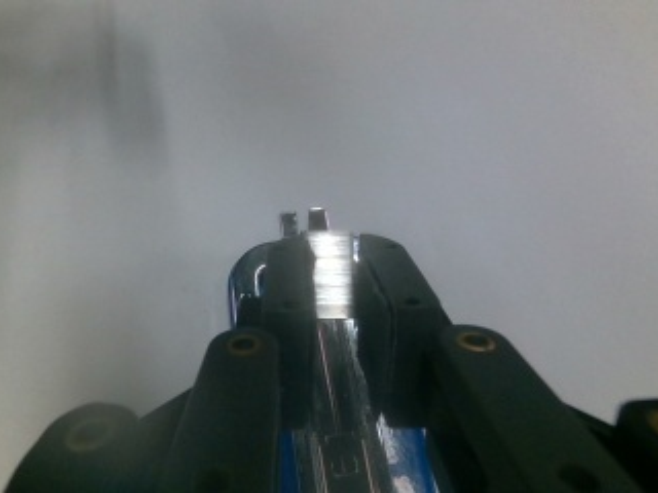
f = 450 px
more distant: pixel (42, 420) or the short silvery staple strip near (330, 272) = pixel (42, 420)
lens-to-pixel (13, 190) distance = 18.7cm
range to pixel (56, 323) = 15.9cm
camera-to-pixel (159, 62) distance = 22.9cm
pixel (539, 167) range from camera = 20.3cm
